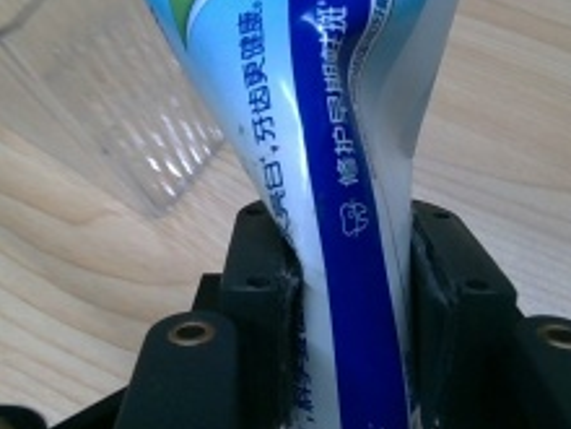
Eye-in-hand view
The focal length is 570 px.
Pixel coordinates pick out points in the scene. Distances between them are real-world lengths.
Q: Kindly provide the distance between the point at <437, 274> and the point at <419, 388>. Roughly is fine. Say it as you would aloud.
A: two centimetres
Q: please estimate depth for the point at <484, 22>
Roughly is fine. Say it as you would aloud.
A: twenty-four centimetres
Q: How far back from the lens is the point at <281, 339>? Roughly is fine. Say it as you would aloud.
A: eight centimetres
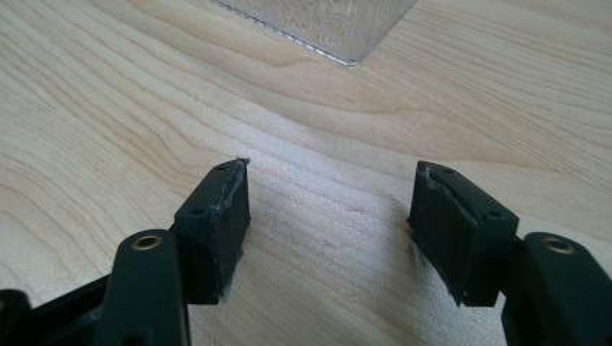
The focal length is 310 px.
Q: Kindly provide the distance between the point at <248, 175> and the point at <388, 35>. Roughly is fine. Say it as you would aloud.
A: ten centimetres
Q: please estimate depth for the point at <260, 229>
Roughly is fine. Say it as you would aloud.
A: eleven centimetres
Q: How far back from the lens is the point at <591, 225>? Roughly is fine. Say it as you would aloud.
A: eleven centimetres
